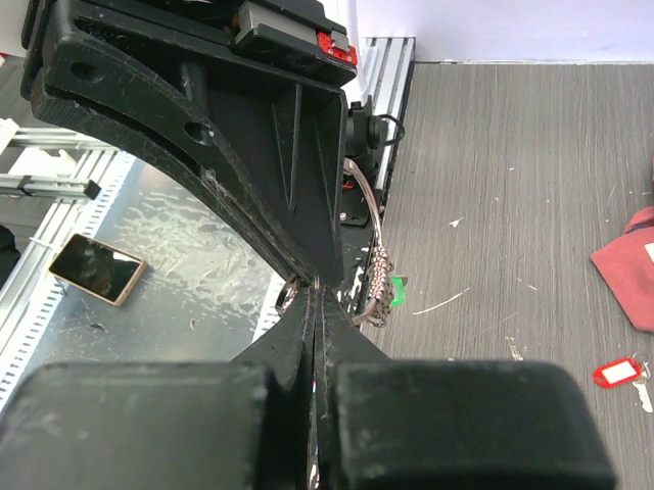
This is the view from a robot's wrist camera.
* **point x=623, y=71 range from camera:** 61.3 cm
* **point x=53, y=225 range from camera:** 70.5 cm
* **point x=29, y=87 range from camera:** 12.7 cm
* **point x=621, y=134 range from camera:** 56.5 cm
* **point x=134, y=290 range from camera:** 60.4 cm
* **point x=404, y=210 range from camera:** 57.9 cm
